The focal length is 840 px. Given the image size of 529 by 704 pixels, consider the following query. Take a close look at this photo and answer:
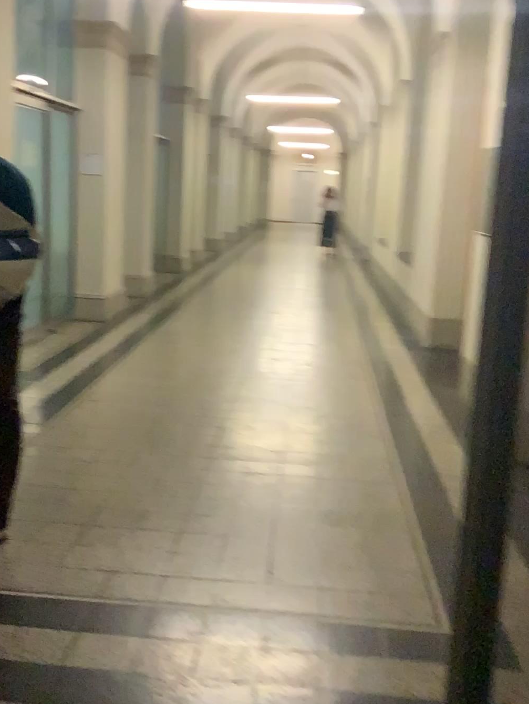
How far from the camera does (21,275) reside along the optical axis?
341 cm

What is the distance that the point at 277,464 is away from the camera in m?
4.46

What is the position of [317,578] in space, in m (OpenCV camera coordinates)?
(0.20, 0.86, 3.22)

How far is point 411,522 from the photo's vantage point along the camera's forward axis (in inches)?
149

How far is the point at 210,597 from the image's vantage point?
9.92 ft

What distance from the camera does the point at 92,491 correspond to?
3961 millimetres

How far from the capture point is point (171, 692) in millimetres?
2477

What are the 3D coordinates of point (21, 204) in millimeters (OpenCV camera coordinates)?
(-1006, -611, 3418)

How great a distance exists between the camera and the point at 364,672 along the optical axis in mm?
2637

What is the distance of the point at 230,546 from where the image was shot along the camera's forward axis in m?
3.45

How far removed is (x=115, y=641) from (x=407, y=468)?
219 cm

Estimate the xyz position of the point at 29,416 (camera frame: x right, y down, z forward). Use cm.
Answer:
(-139, 38, 493)

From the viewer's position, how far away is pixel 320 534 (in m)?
3.61
